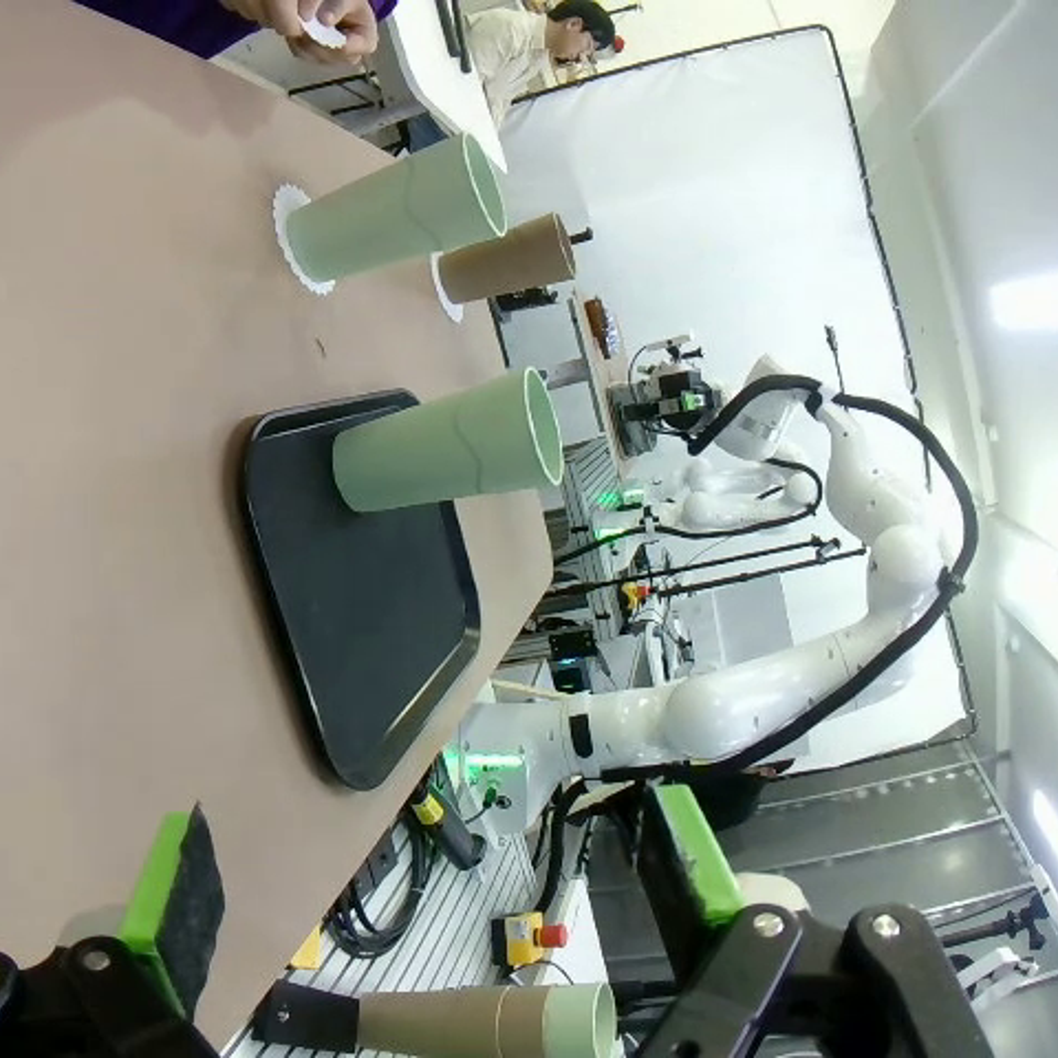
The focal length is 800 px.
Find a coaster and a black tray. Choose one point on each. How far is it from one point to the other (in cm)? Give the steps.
Coaster: at (281, 232), depth ~ 58.3 cm
Black tray: at (364, 587), depth ~ 60.4 cm
Offset in the image plane ~ 28.3 cm
Depth offset = 60.4 - 58.3 = 2.1 cm
Total distance = sqrt(offset in the image plane**2 + depth offset**2) = sqrt(28.3**2 + 2.1**2) = 28.4 cm
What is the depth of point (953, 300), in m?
3.36
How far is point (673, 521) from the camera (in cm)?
243.5
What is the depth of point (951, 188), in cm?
304.3
